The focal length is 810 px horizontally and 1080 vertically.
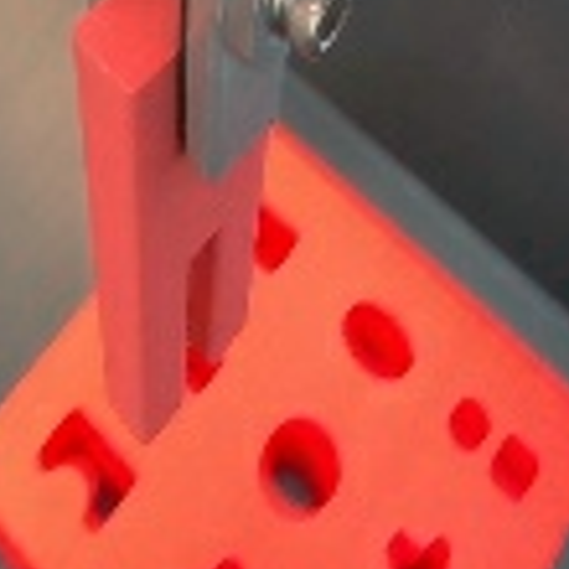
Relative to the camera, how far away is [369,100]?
533 mm

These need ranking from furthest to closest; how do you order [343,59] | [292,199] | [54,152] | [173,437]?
[343,59]
[54,152]
[292,199]
[173,437]

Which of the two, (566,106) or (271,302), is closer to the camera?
(271,302)

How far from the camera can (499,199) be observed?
0.512 metres

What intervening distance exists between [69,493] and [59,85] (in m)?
0.234

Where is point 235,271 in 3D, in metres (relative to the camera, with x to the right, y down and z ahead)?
(-0.013, -0.002, 0.202)

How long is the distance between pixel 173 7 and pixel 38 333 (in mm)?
339

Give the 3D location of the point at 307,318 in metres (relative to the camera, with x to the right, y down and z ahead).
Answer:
(0.011, 0.013, 0.426)

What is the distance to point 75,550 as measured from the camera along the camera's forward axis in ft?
1.173

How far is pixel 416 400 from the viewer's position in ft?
1.376

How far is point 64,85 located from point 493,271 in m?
0.286

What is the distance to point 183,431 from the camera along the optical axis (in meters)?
0.389

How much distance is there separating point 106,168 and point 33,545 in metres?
0.246

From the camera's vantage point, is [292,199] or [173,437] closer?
[173,437]

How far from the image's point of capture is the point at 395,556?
0.397m

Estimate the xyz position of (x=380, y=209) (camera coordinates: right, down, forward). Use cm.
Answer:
(5.8, -3.6, 52.2)

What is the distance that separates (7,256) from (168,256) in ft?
1.074

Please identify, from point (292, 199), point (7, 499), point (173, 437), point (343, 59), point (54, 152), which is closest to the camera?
point (7, 499)

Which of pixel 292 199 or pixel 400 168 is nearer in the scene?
pixel 292 199

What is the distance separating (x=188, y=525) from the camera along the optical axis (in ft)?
1.223

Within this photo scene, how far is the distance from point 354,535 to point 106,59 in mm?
284

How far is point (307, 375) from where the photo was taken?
413 mm

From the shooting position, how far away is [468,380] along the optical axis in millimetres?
429
